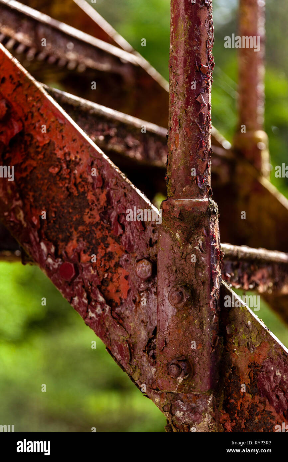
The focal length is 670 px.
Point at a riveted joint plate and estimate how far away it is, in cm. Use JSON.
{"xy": [187, 295], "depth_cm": 80.1}
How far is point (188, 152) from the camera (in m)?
0.829
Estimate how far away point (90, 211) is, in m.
0.881
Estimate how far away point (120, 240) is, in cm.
86.4
